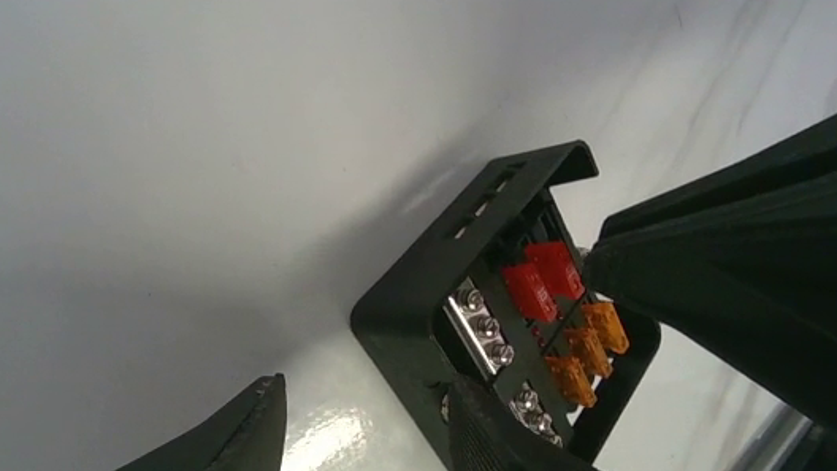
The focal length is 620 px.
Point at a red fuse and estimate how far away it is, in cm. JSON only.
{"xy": [527, 289], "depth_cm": 17.7}
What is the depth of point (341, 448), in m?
0.177
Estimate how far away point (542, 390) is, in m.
0.190
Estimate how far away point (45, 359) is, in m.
0.129
